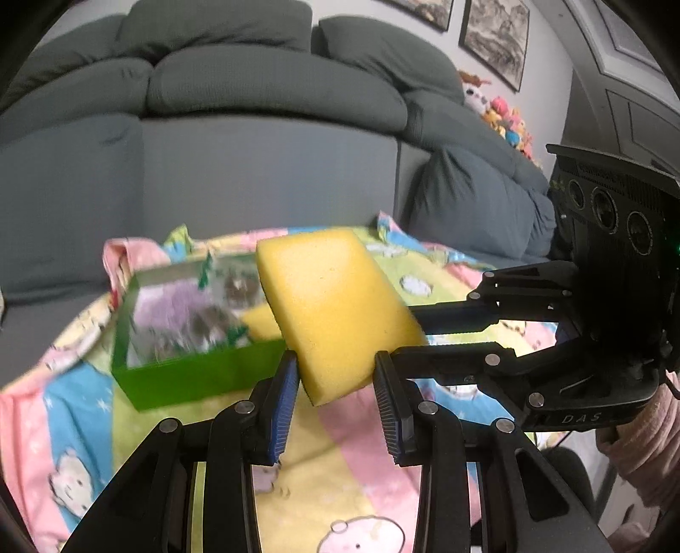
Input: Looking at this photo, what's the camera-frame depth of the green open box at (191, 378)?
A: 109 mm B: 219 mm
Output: B
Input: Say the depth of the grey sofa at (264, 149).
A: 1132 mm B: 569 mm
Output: B
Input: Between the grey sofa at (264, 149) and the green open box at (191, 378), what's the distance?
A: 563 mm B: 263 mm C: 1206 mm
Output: A
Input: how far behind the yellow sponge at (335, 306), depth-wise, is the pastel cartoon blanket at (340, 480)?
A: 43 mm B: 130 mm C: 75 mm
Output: C
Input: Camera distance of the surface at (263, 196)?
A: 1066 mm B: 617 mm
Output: B
